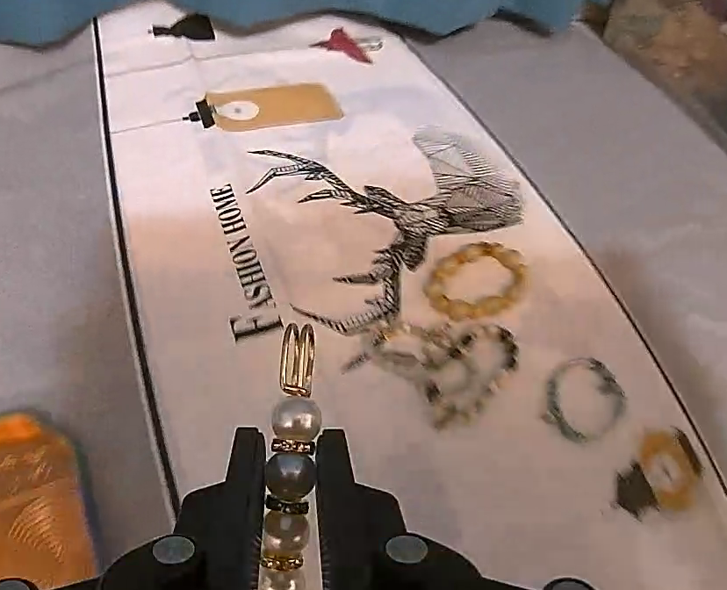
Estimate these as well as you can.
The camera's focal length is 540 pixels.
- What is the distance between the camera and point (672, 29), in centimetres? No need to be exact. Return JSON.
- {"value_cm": 57}
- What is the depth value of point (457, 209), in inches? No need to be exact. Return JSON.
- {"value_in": 16}
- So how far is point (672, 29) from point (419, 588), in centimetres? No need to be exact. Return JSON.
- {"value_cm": 76}
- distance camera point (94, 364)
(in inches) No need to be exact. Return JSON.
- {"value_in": 11}
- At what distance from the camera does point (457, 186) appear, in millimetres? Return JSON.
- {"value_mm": 412}
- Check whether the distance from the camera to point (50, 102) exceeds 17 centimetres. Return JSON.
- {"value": true}
